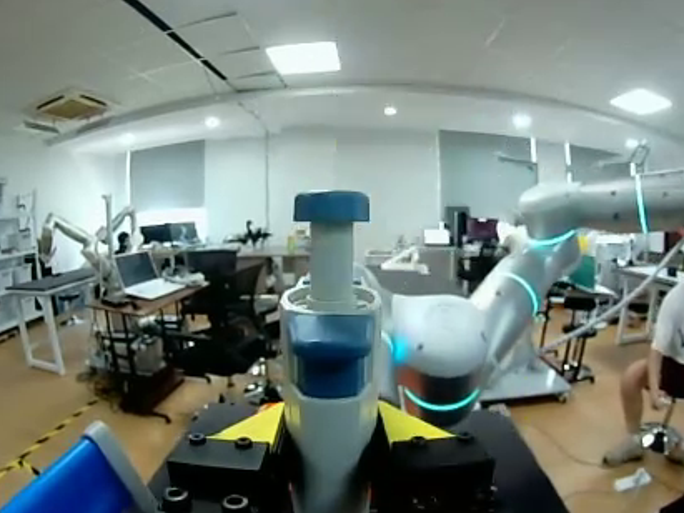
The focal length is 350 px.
<question>distance the surface at x=137, y=432 and the surface at x=67, y=287
(Unit: feet) Roughly is fine.</question>
<answer>5 feet</answer>
<question>Next, the distance between the surface at x=218, y=207 and the surface at x=150, y=240. (Unit: feet) Roughly is fine.</question>
<answer>4 feet</answer>
<question>Checking: how far is the surface at x=77, y=34 from my camera right now, in feet? Roughly is fine.</question>
<answer>5 feet</answer>
<question>Is the surface at x=45, y=180 in front of the surface at x=137, y=432, as seen from the camera?</question>
<answer>nope</answer>
